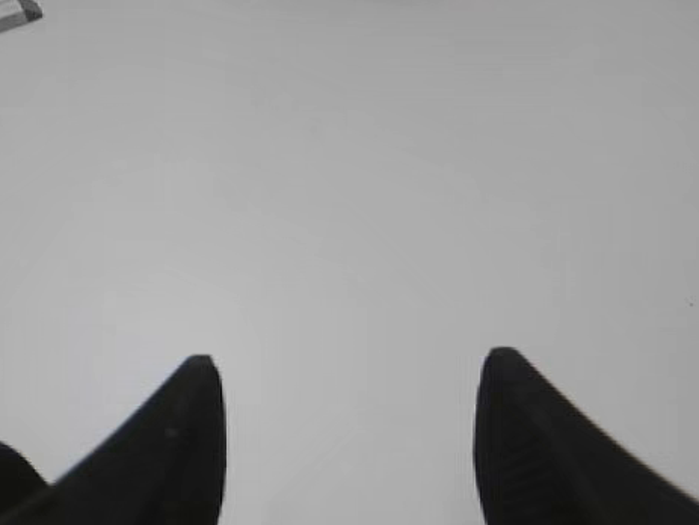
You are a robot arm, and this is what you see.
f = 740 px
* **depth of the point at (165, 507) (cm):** 9
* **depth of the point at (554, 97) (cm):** 45
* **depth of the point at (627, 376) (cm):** 36
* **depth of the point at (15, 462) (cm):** 33
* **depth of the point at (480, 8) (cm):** 49
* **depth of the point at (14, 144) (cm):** 42
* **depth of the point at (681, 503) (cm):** 8
